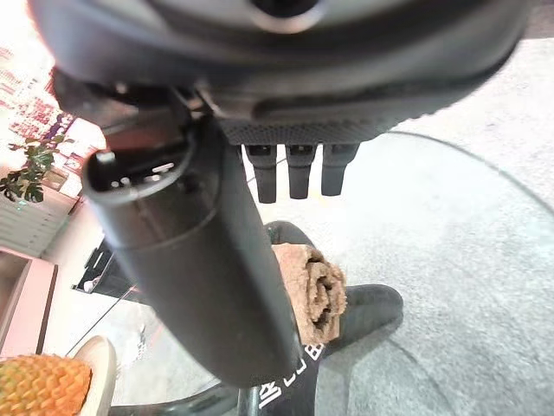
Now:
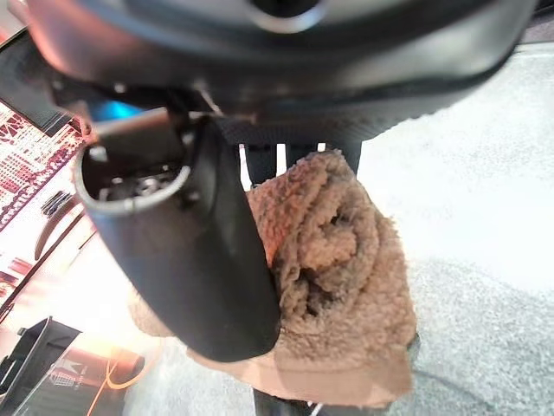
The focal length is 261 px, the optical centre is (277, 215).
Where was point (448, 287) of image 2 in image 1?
[445, 285]
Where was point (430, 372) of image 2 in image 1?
[401, 345]
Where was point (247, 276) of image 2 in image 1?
moved
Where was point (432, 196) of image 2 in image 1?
[472, 188]
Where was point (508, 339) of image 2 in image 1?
[475, 343]
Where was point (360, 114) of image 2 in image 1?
on the gripper
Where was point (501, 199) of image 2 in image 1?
[540, 213]
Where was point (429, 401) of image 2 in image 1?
[392, 364]
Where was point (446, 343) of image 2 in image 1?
[422, 328]
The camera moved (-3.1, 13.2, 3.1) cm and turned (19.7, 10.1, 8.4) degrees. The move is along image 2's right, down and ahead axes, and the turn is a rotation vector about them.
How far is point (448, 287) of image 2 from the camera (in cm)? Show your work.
In image 1: (445, 285)
Lens distortion: small
With the camera's turn undone = (445, 285) rotated by (-19.7, -10.1, -8.4) degrees = (419, 357)
Parallax in y = 357 - 287 = 70 px
Pixels from centre = 357 - 215 = 142 px
Depth = (focal length · move down - pixels from centre · move ahead) / parallax = (261 · 13.2 - 142 · 3.1) / 70 = (3445.2 - 440.2) / 70 = 3005 / 70 = 42.9 cm
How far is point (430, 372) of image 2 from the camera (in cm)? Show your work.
In image 1: (401, 345)
Lens distortion: small
With the camera's turn undone = (401, 345) rotated by (-19.7, -10.1, -8.4) degrees = (399, 445)
Parallax in y = 445 - 372 = 73 px
Pixels from centre = 445 - 215 = 230 px
Depth = (focal length · move down - pixels from centre · move ahead) / parallax = (261 · 13.2 - 230 · 3.1) / 73 = (3445.2 - 713) / 73 = 2732.2 / 73 = 37.4 cm
